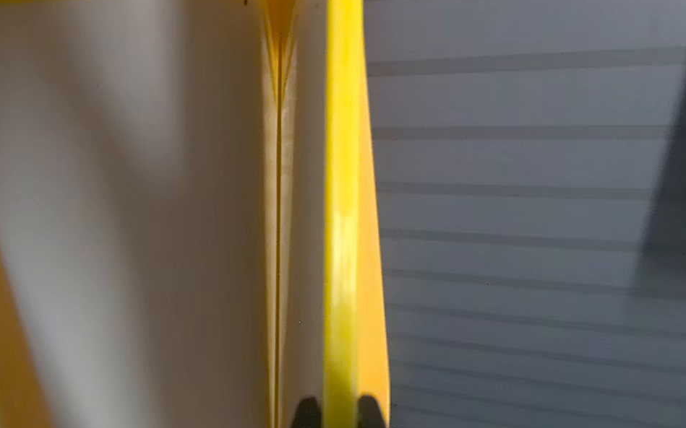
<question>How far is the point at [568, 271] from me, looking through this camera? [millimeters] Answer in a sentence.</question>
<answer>Relative to the camera, the point at [568, 271] sits at a depth of 454 mm.</answer>
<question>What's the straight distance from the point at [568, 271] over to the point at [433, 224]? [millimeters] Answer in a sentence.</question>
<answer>The segment joining the point at [568, 271] and the point at [433, 224] has a length of 127 mm.</answer>
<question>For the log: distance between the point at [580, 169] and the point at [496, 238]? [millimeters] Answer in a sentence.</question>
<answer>Between the point at [580, 169] and the point at [496, 238], the distance is 98 mm.</answer>
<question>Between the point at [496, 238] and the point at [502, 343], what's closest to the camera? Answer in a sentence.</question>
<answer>For the point at [496, 238] versus the point at [502, 343], closer to the camera is the point at [496, 238].</answer>
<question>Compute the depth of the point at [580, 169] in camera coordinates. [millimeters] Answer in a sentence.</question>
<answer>Measured from the camera, the point at [580, 169] is 376 mm away.</answer>
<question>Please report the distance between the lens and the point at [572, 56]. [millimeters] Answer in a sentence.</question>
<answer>Looking through the camera, the point at [572, 56] is about 316 mm away.</answer>
